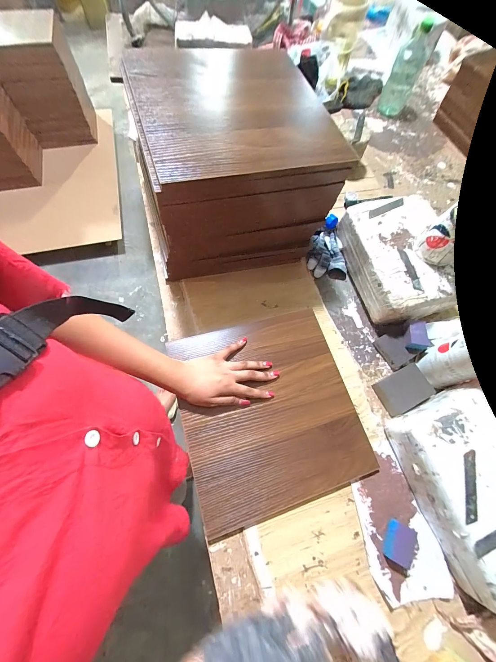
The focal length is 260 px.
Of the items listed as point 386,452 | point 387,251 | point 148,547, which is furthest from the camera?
point 387,251

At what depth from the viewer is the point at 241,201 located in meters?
0.427

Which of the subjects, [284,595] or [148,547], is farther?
[284,595]

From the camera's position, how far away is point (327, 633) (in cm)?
31.6

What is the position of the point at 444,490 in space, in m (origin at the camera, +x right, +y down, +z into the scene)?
(0.301, 0.245, 0.401)

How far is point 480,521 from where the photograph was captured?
1.250ft

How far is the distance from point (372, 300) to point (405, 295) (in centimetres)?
6.9

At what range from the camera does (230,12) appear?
878 mm

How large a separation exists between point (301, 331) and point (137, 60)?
577 mm

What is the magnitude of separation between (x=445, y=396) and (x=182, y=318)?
0.530 metres

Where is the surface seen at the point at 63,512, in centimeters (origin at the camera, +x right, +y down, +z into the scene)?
(-11.7, 11.5, 16.6)

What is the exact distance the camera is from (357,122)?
654mm

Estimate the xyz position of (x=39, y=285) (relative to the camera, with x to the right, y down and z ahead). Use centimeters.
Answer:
(-20.2, -4.4, 25.3)

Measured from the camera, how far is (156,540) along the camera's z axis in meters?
0.287

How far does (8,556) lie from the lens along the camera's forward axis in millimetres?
139

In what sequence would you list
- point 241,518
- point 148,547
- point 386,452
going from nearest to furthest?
point 148,547, point 241,518, point 386,452

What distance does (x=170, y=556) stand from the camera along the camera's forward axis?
3.607 ft

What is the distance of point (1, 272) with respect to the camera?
9.06 inches

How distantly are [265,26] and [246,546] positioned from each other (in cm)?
144.1

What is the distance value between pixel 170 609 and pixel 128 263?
1756 millimetres

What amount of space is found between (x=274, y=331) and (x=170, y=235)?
0.890 feet

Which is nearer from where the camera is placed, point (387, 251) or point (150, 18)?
point (387, 251)

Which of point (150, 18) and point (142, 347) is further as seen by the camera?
point (150, 18)
